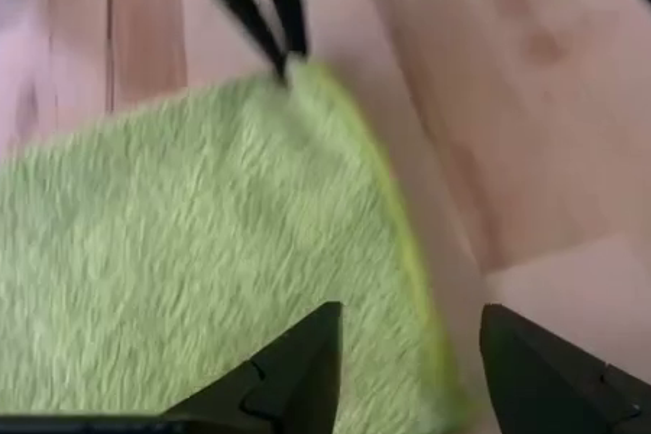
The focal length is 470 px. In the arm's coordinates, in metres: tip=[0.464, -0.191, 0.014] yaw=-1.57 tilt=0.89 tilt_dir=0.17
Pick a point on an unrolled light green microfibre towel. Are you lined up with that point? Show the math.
Unrolled light green microfibre towel: pixel (125, 255)
Spot straight below the gripper: (430, 348)
Offset right in the picture ≈ -0.102 m
Offset up in the picture ≈ 0.038 m
Picture right, in the arm's axes = (cos(yaw), sin(yaw)) = (cos(-1.57), sin(-1.57)) = (0.001, -1.000)
Picture up, in the arm's axes = (-sin(yaw), cos(yaw)) = (1.000, 0.001)
Move = offset right × picture right + offset up × picture up = -0.102 × (0.001, -1.000) + 0.038 × (1.000, 0.001) = (0.038, 0.102) m
New position = tip + move = (0.464, -0.191) + (0.038, 0.102) = (0.502, -0.089) m
Distance to move = √(0.038² + 0.102²) = 0.109 m
Lined up (within 0.02 m)? 0.109 ≥ 0.02, so no
